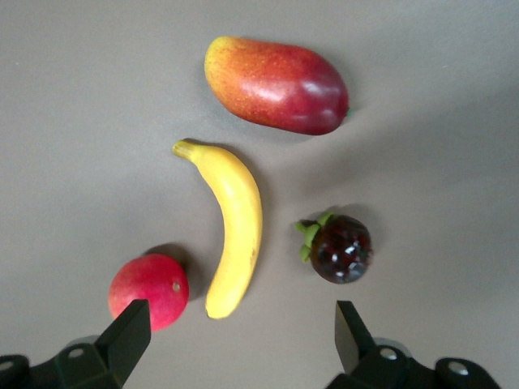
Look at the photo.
What is the vector from the point where the gripper's fingertips close together to the mango? Camera axes: x forward, y left, z up. Unit: centimetres. -> (6.5, -2.1, 14.5)
Determine where the mangosteen lies with respect to the gripper's fingertips, reporting x, y, z in centimetres with camera axes x forward, y left, z up. -> (10.5, -7.7, 1.9)
